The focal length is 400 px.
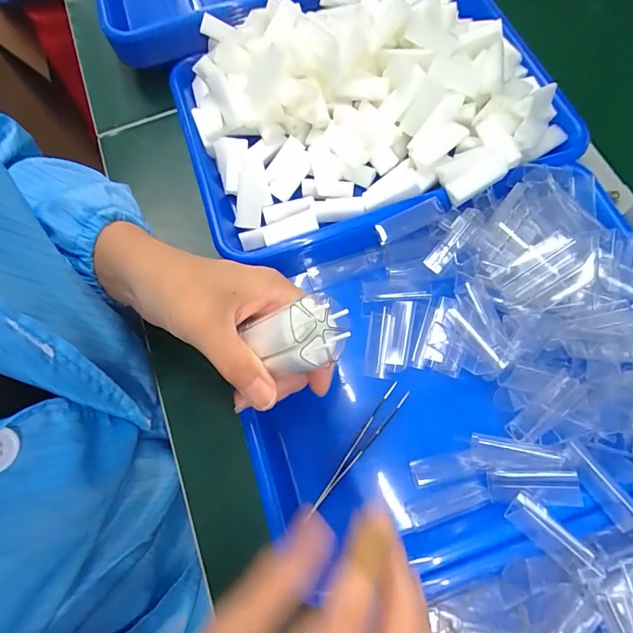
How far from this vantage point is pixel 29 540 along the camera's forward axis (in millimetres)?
185

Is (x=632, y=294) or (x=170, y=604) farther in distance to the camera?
(x=170, y=604)

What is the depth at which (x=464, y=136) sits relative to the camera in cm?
33.1

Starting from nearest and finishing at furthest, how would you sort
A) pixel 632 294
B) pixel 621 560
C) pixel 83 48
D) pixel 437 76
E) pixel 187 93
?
pixel 621 560 → pixel 632 294 → pixel 437 76 → pixel 187 93 → pixel 83 48

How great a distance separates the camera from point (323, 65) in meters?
0.341

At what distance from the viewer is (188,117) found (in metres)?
0.368

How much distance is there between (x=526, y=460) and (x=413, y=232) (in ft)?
0.610

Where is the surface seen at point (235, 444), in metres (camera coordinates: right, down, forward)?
(-0.070, 0.111, 0.348)

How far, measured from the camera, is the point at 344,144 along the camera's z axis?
1.140ft

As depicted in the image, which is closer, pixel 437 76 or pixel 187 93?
pixel 437 76

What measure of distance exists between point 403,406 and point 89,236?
24.1cm

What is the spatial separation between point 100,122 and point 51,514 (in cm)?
37.8

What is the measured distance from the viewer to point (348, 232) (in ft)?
1.065

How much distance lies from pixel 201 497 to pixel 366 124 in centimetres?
34.7

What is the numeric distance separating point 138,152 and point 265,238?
0.203 metres

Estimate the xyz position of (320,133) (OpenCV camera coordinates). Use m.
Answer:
(0.004, -0.165, 0.363)

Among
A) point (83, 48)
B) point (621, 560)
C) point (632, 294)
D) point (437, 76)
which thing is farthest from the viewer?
point (83, 48)

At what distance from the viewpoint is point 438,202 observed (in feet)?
1.038

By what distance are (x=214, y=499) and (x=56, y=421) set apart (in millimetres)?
172

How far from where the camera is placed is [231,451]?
13.67 inches

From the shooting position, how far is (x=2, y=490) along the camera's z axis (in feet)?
0.597

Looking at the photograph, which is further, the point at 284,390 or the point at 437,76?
the point at 437,76

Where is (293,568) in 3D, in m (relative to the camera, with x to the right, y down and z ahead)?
(-0.010, 0.114, 0.181)
